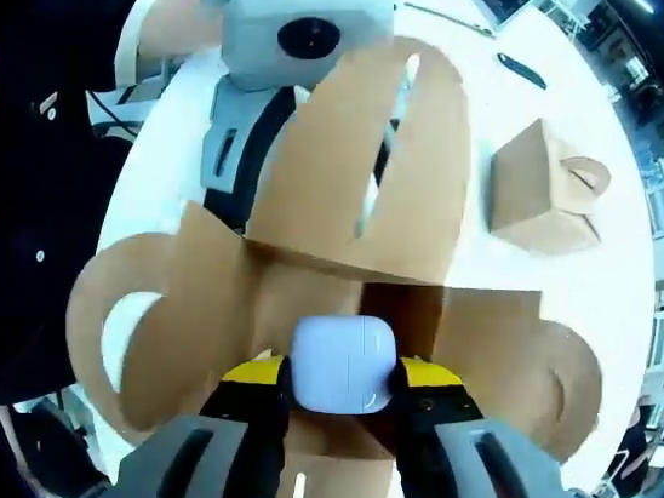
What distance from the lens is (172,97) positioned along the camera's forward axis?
0.207 metres

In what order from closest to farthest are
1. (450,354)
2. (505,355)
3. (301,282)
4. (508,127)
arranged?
(505,355), (450,354), (301,282), (508,127)

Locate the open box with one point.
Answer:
(310, 275)

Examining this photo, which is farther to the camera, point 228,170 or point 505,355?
point 228,170

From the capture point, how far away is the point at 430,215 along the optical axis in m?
0.093

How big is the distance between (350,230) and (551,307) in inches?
10.75

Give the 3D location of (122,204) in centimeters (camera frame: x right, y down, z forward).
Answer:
(-20.3, -4.1, 18.4)

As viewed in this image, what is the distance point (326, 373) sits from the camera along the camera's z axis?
0.101 metres

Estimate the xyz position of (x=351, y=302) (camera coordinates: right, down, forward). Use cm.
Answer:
(1.4, 3.9, 18.4)

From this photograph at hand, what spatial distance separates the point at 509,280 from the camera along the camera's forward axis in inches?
8.03

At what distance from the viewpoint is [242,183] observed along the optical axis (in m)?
0.116

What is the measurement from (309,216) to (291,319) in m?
0.106

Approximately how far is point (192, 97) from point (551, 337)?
0.338 metres

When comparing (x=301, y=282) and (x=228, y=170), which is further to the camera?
(x=301, y=282)

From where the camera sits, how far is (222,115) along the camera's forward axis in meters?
0.106

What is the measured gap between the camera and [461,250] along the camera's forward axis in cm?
20.4

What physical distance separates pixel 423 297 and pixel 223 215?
11.2 cm

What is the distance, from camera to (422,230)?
97mm
